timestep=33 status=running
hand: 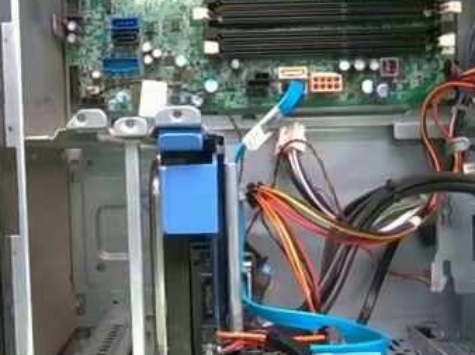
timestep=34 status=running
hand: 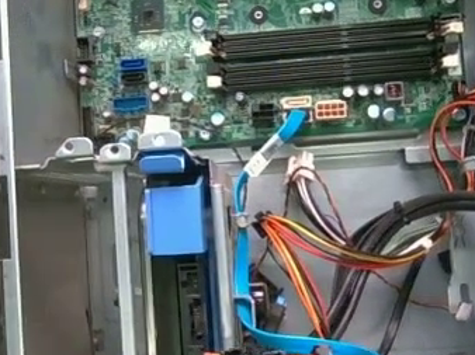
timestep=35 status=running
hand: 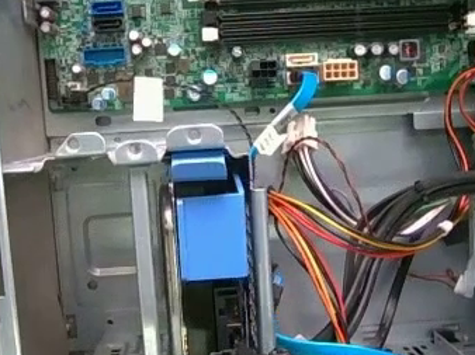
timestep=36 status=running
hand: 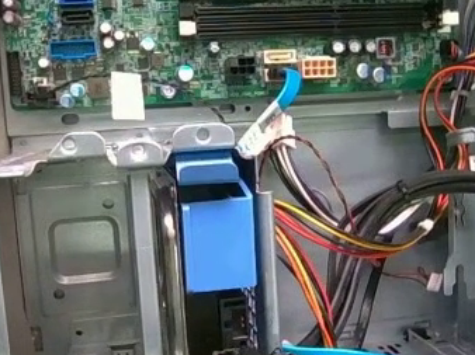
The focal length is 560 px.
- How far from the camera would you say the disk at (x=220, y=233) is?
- About 158 mm.
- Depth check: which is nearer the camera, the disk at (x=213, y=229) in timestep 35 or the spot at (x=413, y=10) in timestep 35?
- The disk at (x=213, y=229) in timestep 35.
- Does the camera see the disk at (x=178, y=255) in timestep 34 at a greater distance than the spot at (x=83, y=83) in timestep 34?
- No.
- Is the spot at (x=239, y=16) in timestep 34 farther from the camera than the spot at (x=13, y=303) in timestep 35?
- Yes.
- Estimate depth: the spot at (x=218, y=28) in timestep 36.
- About 285 mm.
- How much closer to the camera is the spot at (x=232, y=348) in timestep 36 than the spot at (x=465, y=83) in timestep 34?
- 175 mm.
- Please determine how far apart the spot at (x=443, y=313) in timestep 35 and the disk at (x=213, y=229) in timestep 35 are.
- About 230 mm.
